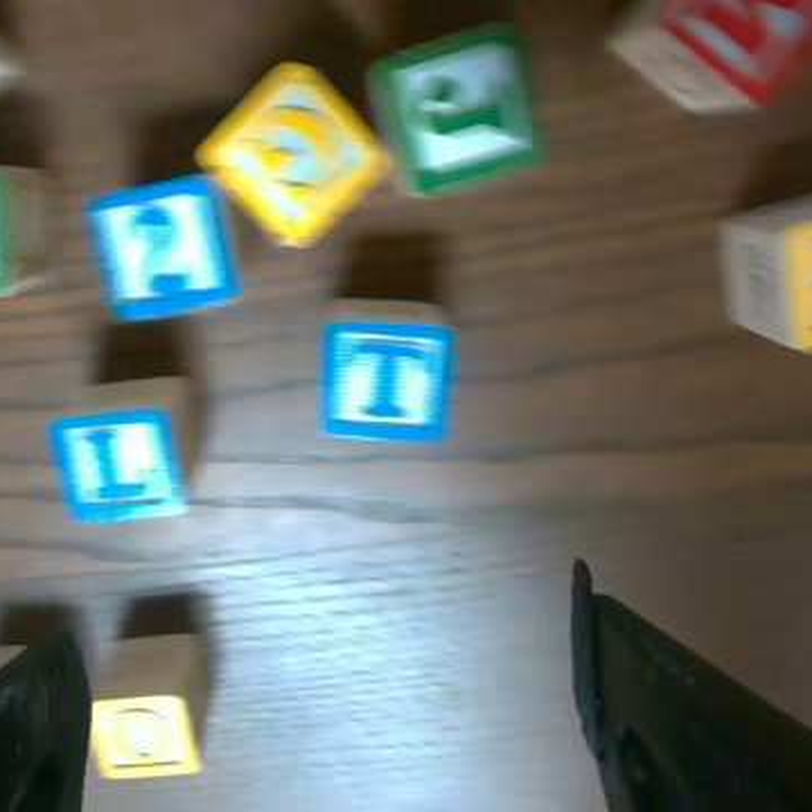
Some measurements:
* **camera range to the blue block at pixel (159, 224):** 172mm
* **object width the blue block at pixel (159, 224):** 32mm
